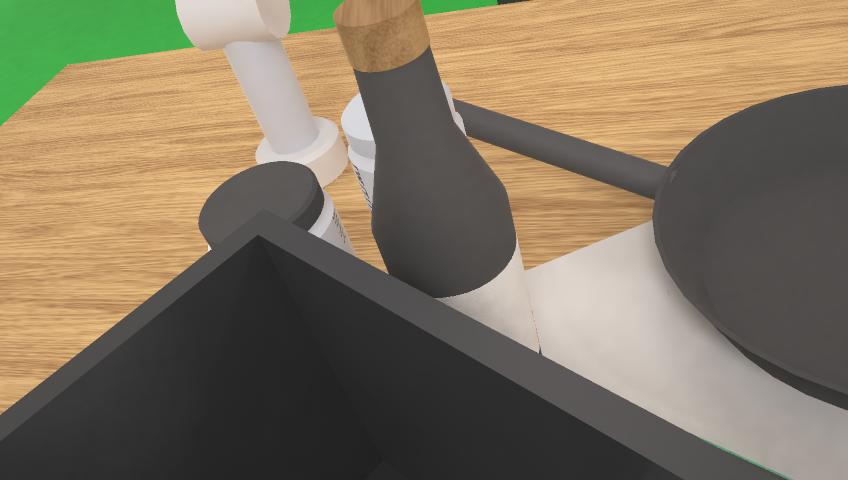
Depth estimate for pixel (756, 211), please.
0.428 m

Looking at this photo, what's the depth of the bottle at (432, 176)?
0.258 m

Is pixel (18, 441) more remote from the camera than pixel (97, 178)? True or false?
false

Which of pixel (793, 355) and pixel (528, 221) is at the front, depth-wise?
pixel (793, 355)

